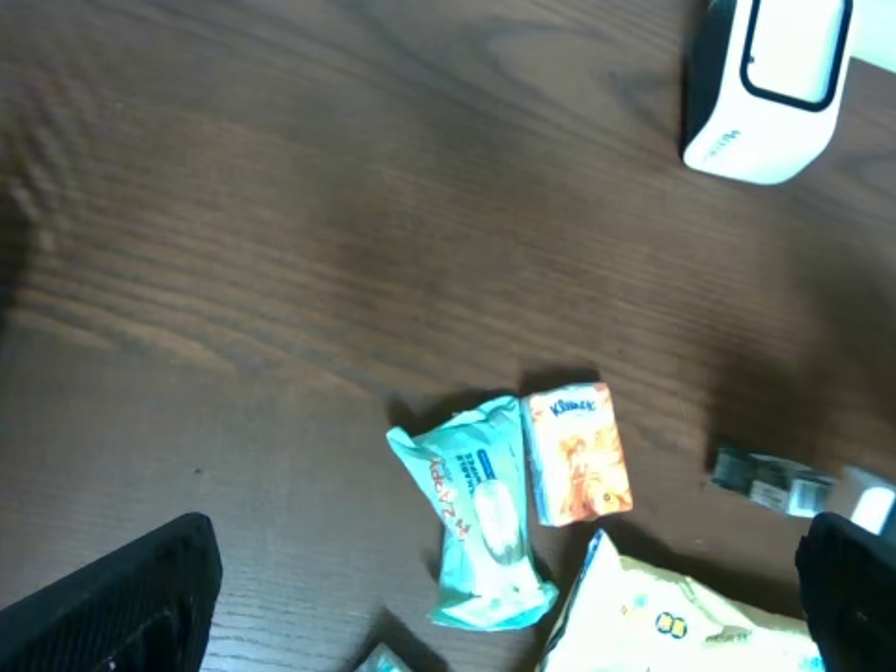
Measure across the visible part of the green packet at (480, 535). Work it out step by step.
Real size ≈ 11.0 cm
Edges: (452, 418), (503, 629)
Apparent size = √((503 − 452)² + (629 − 418)²) = 217 px
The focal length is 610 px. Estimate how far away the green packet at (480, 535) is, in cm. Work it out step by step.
Depth = focal length × real size / apparent size = 610 × 11.0 / 217 = 30.9 cm
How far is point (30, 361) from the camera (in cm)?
30.2
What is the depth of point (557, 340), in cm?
38.1
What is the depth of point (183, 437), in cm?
31.5
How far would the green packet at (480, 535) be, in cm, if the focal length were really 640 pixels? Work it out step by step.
Depth = focal length × real size / apparent size = 640 × 11.0 / 217 = 32.4 cm
